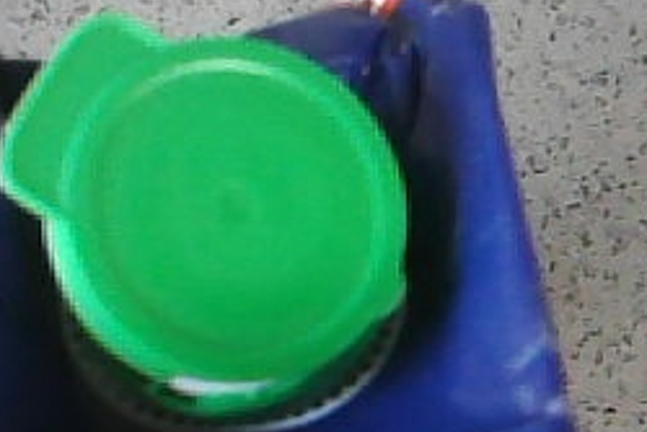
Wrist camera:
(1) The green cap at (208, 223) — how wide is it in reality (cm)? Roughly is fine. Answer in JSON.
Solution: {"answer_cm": 4}
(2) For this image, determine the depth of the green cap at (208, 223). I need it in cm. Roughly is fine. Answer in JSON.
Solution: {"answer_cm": 11}
